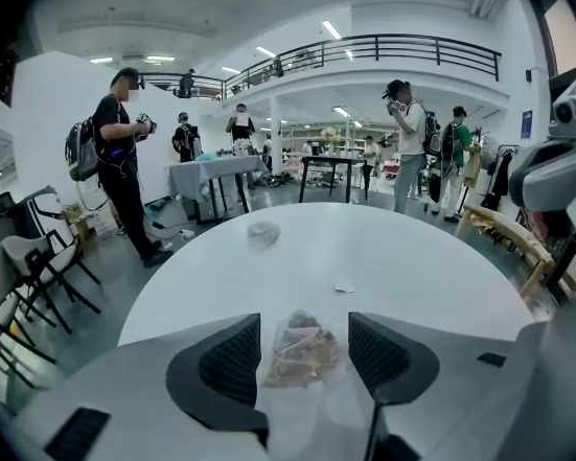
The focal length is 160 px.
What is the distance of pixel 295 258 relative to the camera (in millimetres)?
213

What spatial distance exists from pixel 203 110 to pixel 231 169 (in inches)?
208.91

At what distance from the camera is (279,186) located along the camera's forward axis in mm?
3873

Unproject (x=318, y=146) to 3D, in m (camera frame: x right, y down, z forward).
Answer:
(0.368, -1.078, 1.870)

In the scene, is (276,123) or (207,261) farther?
(276,123)

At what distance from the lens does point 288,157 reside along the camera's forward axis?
4884mm

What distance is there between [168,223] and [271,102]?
4197mm

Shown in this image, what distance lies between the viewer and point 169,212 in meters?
2.54

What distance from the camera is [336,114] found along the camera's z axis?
15.834 ft

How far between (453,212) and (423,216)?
0.53 metres

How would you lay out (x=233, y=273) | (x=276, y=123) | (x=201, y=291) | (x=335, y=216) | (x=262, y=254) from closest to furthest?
(x=201, y=291)
(x=233, y=273)
(x=262, y=254)
(x=335, y=216)
(x=276, y=123)

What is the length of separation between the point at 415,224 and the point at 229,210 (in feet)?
8.03

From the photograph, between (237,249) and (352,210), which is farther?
(352,210)

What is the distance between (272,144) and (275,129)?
1.535 ft

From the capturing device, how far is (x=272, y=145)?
4453 millimetres

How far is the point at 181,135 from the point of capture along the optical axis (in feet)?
8.71

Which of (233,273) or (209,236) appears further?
(209,236)

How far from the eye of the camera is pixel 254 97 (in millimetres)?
4115

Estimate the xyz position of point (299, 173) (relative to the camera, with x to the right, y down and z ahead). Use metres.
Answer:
(0.324, -1.738, 4.606)

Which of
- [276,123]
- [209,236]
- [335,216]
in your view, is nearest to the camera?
[209,236]

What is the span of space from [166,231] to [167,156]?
2.27 m

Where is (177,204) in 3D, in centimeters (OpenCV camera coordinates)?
(-229.3, -54.6, 295.9)

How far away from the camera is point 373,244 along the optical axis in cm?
23.3
